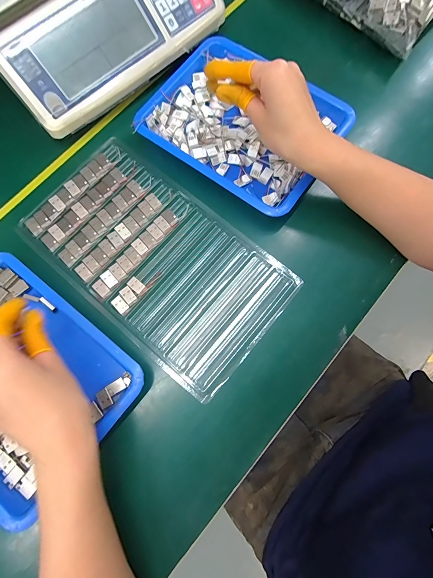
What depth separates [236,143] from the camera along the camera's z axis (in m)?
0.355

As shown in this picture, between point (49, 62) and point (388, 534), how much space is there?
561 millimetres

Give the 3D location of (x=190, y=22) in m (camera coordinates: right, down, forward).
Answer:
(-0.032, -0.329, 0.365)

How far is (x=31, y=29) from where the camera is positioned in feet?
1.023

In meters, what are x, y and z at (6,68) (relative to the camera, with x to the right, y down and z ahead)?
(-0.220, -0.231, 0.310)

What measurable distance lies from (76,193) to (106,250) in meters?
0.082

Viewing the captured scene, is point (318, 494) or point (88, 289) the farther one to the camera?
point (318, 494)

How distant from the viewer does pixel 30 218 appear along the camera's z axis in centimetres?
33.8

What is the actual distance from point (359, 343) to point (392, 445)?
0.695ft

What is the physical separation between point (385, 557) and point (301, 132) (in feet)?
1.186

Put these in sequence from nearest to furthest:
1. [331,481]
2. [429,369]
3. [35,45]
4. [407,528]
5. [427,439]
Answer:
[407,528] → [427,439] → [35,45] → [331,481] → [429,369]

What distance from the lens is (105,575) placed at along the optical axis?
231 mm

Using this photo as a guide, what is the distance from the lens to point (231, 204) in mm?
348

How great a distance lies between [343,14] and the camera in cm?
39.1

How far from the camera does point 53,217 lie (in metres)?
0.340

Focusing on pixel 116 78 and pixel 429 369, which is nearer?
pixel 116 78

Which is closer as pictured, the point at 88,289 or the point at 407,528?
the point at 407,528

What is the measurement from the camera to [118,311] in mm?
313

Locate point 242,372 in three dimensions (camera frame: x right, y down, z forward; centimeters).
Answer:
(2.7, 8.6, 30.5)

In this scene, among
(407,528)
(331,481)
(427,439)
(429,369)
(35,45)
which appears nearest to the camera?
(407,528)

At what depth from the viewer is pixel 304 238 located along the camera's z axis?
1.136 ft

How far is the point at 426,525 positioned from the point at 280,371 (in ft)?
0.508

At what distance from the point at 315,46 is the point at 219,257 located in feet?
1.196
